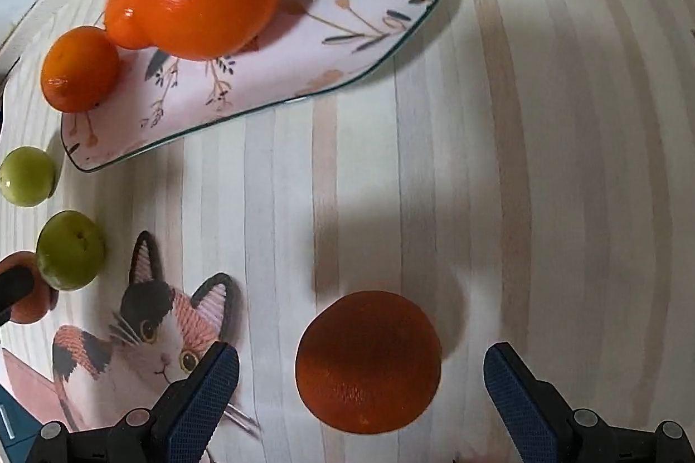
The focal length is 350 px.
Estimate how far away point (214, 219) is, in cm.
17.4
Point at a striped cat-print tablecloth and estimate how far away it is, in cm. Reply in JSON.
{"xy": [558, 186], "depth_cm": 13.4}
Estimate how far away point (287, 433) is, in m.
0.170
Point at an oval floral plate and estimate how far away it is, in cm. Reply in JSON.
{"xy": [379, 36], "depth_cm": 13.2}
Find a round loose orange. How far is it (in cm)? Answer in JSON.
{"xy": [369, 362], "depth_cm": 11.1}
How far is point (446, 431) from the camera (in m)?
0.150
